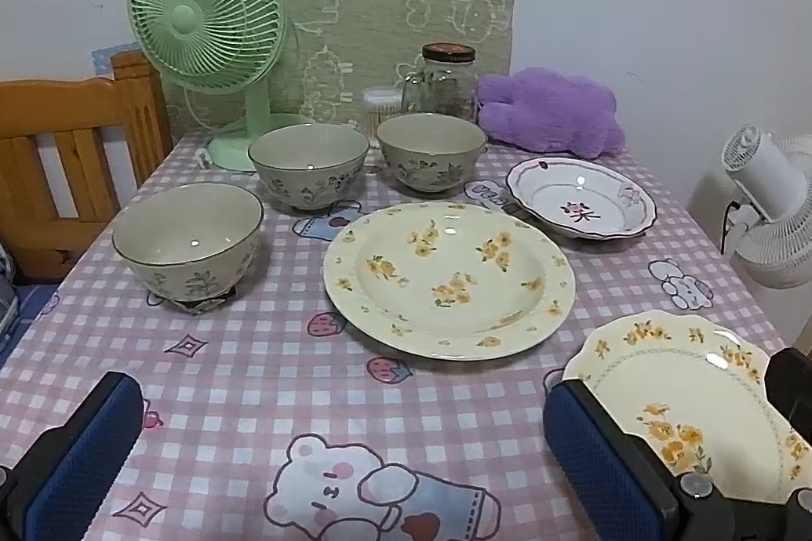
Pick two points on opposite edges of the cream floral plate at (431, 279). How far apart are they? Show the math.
Physical size ≈ 20.2 cm
Edges: (324, 262), (574, 300)
Apparent size = sqrt((574 - 324)^2 + (300 - 262)^2) = 253 px
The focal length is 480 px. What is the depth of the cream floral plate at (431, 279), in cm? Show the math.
Distance from the camera = focal length * physical size / apparent size = 480 * 20.2 / 253 = 38.3 cm
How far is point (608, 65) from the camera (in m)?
0.663
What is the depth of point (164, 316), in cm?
38.8
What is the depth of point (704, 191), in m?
0.764
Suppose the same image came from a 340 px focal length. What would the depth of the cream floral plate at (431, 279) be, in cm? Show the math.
Distance from the camera = focal length * physical size / apparent size = 340 * 20.2 / 253 = 27.1 cm
